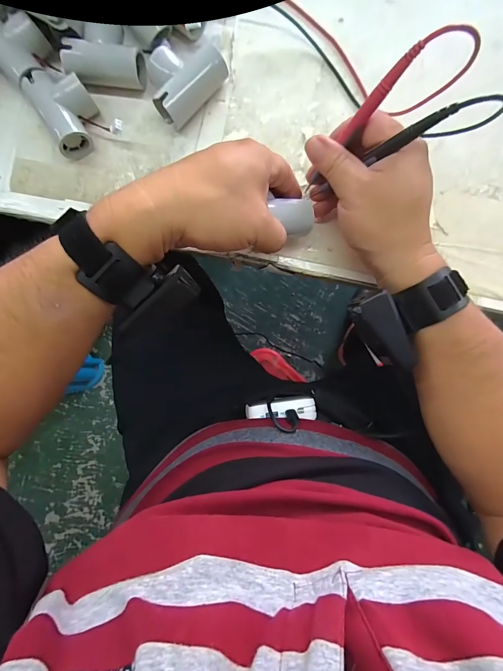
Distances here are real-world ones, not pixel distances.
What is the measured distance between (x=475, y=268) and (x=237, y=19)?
0.352 meters

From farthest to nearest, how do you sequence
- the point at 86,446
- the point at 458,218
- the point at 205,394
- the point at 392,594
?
the point at 86,446, the point at 205,394, the point at 458,218, the point at 392,594

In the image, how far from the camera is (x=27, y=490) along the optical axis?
42.56 inches

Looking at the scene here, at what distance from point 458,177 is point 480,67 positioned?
115 millimetres

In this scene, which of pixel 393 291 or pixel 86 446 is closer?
pixel 393 291

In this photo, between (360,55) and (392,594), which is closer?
(392,594)

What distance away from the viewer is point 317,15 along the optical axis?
13.18 inches

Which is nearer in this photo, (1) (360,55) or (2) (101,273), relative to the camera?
(2) (101,273)

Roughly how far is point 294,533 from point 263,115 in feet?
1.230

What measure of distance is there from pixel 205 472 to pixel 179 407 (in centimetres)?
22.1

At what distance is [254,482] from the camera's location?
269 mm

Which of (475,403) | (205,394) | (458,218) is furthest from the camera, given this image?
(205,394)

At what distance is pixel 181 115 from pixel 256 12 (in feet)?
0.458

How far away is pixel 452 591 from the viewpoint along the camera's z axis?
17.3 cm

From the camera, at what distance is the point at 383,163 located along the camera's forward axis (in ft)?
0.797

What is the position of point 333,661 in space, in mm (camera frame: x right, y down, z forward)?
(35, 139, 137)

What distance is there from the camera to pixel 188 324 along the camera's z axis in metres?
0.497

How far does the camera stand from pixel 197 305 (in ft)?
1.664

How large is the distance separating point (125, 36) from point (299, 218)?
26.3 cm

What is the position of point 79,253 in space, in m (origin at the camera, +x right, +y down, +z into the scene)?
(-0.108, -0.052, 0.202)

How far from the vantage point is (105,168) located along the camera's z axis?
336mm

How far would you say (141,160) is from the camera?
13.14 inches

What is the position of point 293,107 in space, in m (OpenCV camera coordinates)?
(0.043, -0.235, 0.330)
